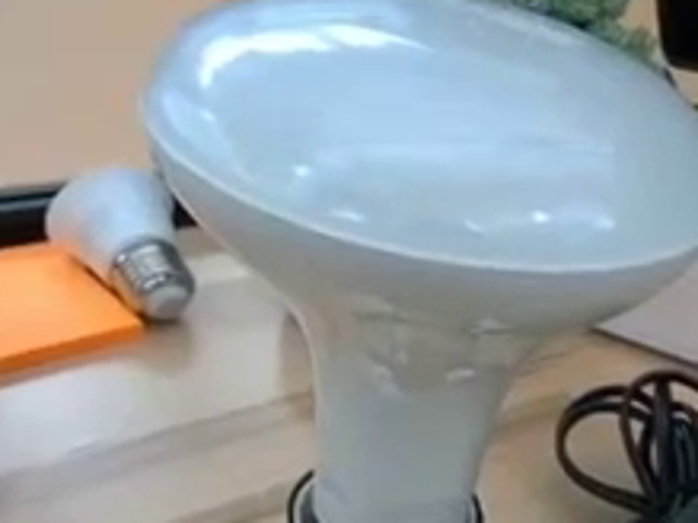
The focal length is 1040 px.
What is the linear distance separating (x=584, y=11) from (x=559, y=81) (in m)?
0.30

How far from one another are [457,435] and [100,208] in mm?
287

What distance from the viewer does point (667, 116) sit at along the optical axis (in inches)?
6.41

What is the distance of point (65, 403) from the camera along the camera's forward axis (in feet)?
1.24

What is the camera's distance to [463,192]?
14.3 centimetres

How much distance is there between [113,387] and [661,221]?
0.28 meters

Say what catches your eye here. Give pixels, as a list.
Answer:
- black cord (632,444)

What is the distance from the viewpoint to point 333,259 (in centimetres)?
14.4

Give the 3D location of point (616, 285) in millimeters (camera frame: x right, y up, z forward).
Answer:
(38, -3, 144)

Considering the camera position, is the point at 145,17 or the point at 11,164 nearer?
the point at 11,164

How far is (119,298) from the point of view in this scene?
0.43 m

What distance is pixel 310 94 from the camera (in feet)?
0.51

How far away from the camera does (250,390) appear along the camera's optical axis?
0.39 metres

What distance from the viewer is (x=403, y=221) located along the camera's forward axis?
142mm

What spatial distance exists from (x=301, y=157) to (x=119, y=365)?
10.61 inches

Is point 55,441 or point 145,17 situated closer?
point 55,441

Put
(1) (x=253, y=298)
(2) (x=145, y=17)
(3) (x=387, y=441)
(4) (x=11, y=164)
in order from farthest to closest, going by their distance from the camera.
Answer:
(2) (x=145, y=17), (4) (x=11, y=164), (1) (x=253, y=298), (3) (x=387, y=441)

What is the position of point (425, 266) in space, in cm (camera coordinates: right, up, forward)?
(1.0, -0.1, 14.1)
